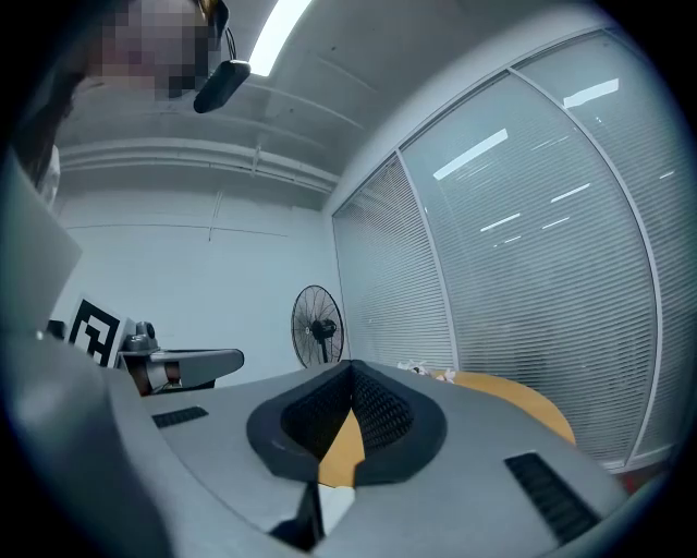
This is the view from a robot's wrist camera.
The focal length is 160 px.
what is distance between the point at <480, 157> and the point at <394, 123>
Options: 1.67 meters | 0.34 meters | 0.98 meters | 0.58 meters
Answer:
0.98 meters
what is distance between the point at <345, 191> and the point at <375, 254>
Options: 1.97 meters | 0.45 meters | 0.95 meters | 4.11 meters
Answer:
0.95 meters
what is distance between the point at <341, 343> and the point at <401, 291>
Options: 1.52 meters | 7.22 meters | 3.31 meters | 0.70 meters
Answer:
0.70 meters
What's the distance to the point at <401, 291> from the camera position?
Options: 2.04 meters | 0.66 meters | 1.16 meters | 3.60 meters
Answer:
1.16 meters
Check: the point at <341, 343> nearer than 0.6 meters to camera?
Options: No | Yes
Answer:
No
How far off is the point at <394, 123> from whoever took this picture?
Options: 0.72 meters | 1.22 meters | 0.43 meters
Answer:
1.22 meters
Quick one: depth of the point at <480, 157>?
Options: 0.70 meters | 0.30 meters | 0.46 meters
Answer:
0.70 meters
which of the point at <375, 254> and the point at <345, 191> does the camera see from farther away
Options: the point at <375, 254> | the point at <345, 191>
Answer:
the point at <345, 191>
